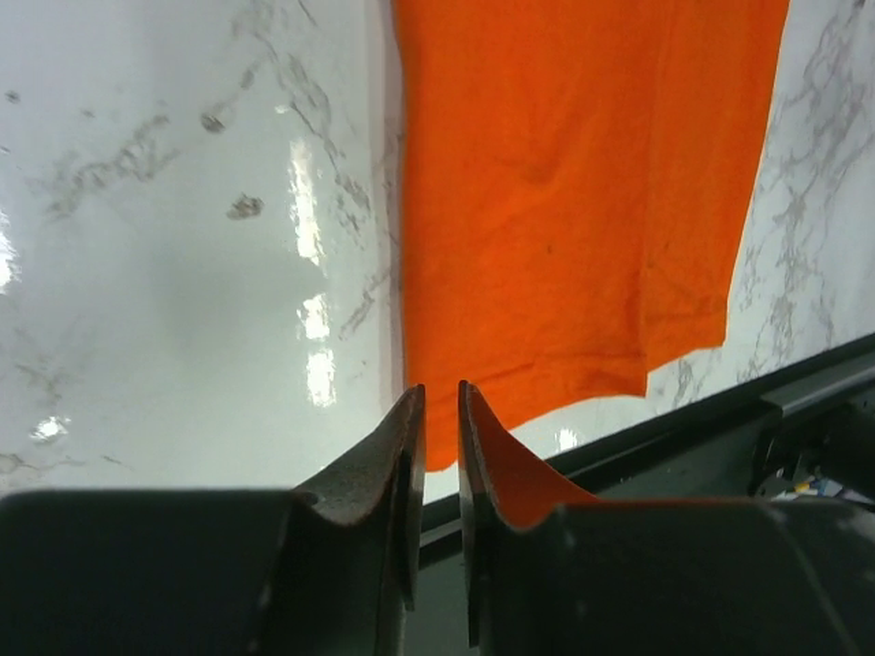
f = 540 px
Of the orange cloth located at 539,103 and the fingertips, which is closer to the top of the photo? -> the orange cloth located at 539,103
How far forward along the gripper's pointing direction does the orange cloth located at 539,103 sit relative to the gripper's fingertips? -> ~0.110 m
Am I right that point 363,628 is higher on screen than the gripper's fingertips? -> no
